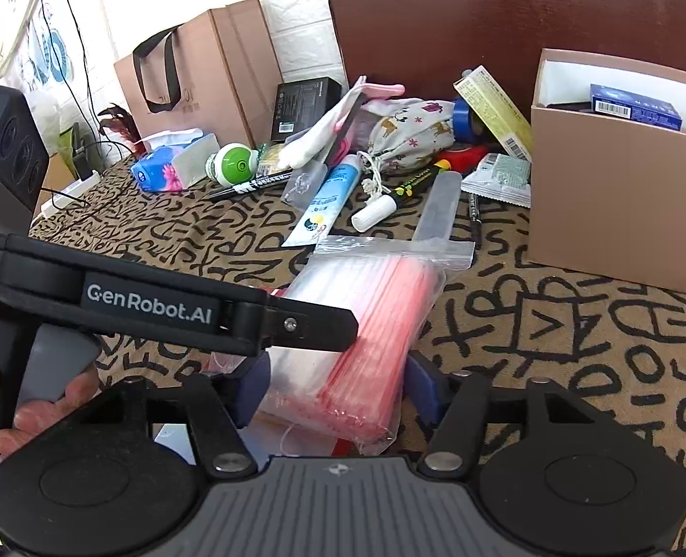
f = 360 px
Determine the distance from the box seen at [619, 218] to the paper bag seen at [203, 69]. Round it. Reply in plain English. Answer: Roughly 56 cm in a straight line.
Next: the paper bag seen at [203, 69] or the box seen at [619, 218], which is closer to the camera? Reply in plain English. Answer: The box is closer to the camera.
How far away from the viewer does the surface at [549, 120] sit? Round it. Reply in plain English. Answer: I'd estimate 17 cm.
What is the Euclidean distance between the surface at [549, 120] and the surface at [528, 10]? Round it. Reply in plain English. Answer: I'd say 28 cm.
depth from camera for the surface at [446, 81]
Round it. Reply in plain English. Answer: Depth: 42 cm.
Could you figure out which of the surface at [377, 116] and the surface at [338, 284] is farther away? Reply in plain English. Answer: The surface at [377, 116] sits farther back.
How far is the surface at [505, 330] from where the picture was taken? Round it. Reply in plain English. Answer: Approximately 20 cm.
